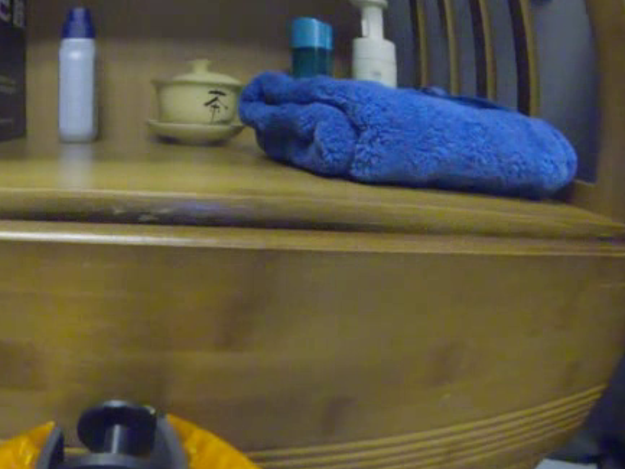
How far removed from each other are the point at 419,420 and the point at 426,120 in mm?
147

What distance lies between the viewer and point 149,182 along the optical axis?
161mm

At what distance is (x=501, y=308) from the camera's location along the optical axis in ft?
0.572

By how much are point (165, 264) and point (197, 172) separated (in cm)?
8.8

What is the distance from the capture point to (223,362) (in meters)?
0.136

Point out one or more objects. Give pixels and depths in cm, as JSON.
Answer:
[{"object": "folded blue towel", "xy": [409, 132], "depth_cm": 21.3}, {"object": "small lidded ceramic teacup", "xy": [199, 97], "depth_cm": 36.7}, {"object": "white pump bottle", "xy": [374, 41], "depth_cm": 43.6}]

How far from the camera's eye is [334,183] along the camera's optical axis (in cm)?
20.9

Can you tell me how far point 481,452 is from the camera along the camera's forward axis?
0.199 m

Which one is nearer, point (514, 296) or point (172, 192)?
point (172, 192)

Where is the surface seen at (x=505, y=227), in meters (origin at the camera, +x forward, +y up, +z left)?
(0.193, 0.004, -0.086)

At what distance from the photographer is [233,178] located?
193mm

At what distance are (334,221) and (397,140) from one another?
0.239 ft

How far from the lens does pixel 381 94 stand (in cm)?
21.9

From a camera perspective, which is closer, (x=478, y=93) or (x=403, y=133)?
(x=403, y=133)

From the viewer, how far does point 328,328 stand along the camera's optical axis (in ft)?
0.478

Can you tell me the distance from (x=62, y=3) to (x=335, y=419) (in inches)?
19.75

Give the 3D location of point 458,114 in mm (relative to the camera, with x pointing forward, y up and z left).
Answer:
(229, 67, -80)

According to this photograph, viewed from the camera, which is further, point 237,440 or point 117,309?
point 237,440
